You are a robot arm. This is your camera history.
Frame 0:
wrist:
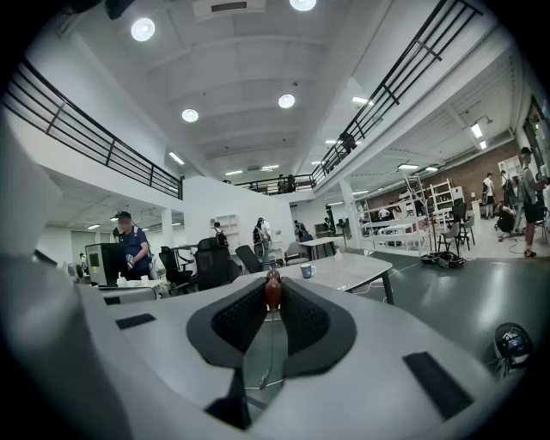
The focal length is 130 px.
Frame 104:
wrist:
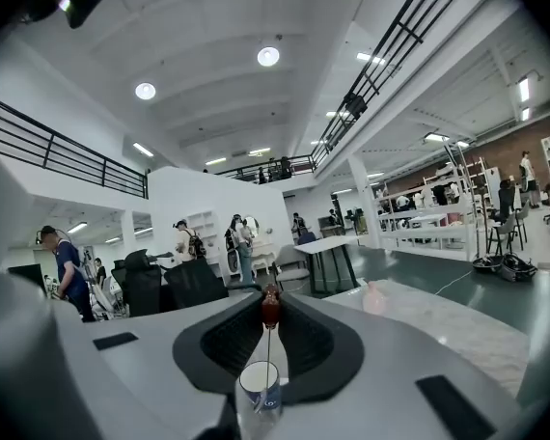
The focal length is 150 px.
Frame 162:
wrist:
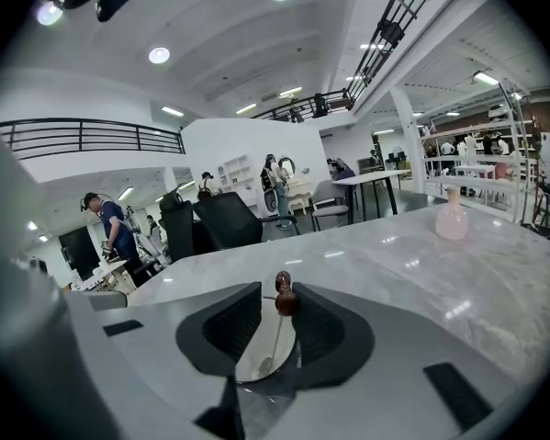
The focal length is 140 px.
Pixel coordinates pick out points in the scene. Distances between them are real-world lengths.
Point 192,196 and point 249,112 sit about 5.52 metres from each other.
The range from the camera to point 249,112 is 6.51 metres.
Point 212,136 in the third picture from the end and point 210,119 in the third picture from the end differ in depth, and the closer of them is point 210,119 in the third picture from the end.
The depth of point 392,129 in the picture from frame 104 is 2.13 metres.
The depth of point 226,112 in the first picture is 4.34 metres.
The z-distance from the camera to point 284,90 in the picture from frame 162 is 5.40 metres.
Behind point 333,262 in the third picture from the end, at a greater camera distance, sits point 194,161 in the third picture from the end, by 4.90 metres.
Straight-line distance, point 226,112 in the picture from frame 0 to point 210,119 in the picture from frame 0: 0.78 metres.
